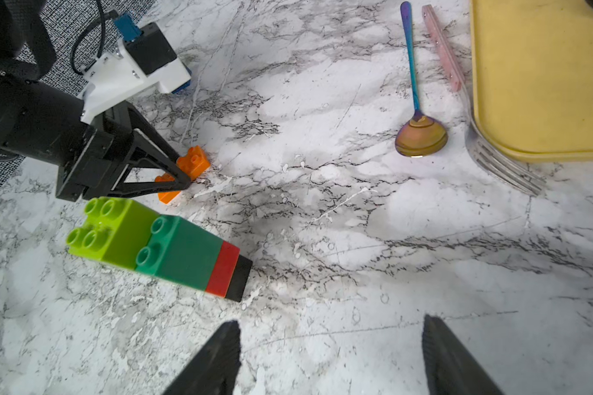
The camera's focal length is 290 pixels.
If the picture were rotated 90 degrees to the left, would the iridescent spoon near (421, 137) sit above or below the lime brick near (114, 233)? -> above
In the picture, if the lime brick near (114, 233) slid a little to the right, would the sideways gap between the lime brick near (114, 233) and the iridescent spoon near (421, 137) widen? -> no
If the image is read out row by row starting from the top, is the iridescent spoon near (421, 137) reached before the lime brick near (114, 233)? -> yes
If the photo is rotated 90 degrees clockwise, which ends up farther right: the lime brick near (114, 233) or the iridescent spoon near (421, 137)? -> the iridescent spoon
